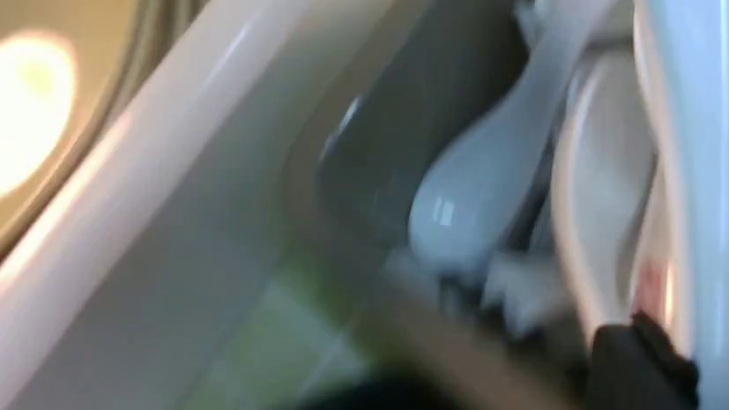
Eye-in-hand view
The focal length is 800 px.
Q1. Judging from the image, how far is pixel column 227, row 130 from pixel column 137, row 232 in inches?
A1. 1.7 inches

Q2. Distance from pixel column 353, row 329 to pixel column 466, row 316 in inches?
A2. 4.3 inches

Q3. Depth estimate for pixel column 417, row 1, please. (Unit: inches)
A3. 10.8 inches

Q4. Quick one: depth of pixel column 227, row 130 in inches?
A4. 10.3 inches

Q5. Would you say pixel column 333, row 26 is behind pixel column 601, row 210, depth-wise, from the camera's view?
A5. yes

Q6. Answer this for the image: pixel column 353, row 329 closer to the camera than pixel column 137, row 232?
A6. no

